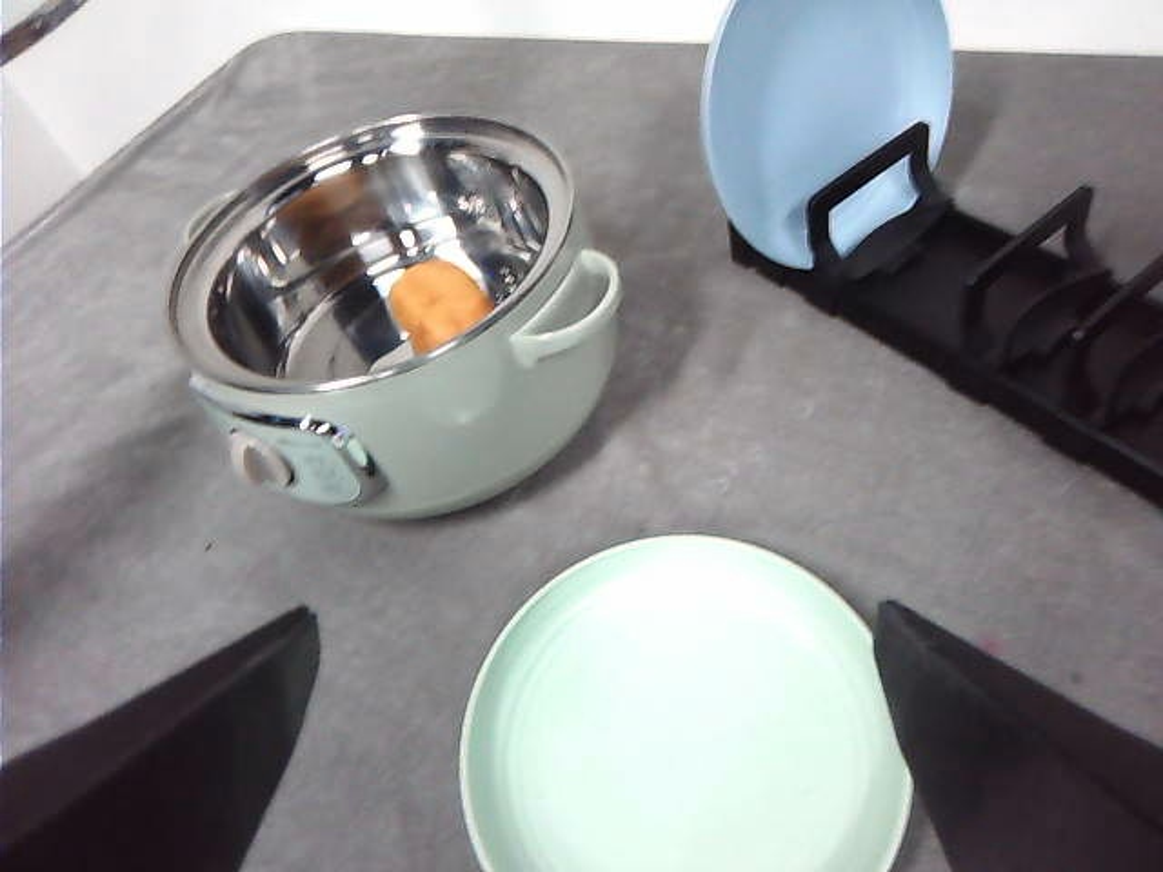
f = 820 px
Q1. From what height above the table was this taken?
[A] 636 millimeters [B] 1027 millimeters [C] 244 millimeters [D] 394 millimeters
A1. D

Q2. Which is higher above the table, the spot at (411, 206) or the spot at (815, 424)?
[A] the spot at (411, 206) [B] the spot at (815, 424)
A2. A

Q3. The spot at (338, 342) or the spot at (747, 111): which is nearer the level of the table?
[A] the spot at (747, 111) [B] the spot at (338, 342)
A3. B

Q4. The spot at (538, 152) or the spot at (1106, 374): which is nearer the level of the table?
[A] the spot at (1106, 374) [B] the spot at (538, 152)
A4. A

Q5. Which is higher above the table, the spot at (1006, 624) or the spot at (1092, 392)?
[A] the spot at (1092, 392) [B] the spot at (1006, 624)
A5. A

